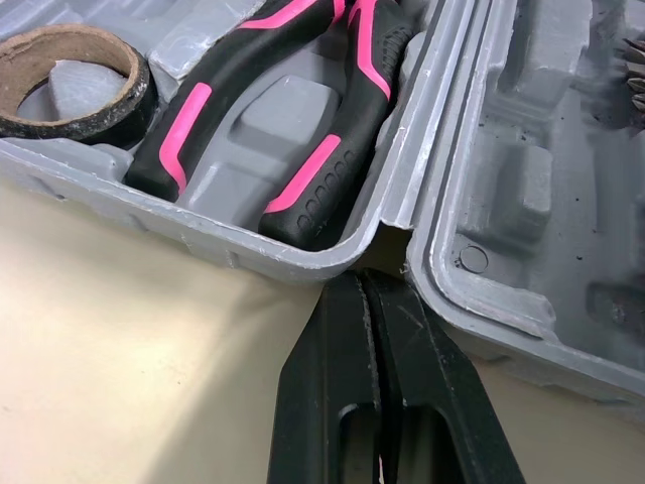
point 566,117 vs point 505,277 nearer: Point 505,277
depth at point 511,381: 9 centimetres
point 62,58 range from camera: 10 centimetres
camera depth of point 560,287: 10 centimetres
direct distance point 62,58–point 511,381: 14 centimetres
